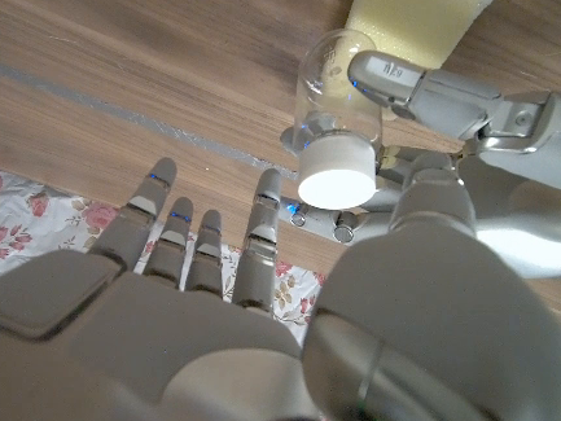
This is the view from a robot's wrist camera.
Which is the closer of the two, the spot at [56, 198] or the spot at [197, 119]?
spot at [197, 119]
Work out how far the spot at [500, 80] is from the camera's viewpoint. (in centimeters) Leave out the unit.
27
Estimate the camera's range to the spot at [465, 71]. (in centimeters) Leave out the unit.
26
